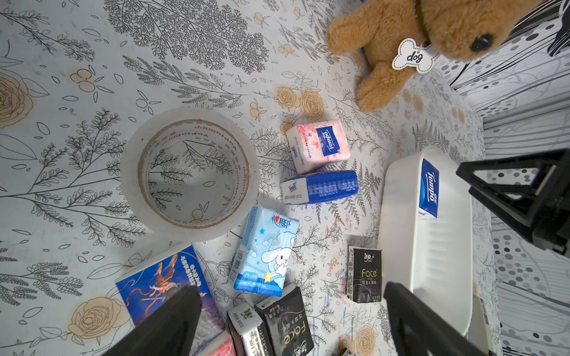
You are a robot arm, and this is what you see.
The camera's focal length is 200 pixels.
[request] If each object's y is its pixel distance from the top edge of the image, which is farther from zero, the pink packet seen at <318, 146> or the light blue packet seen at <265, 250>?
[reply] The light blue packet
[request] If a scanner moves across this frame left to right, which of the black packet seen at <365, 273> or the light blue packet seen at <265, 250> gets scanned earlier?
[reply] The light blue packet
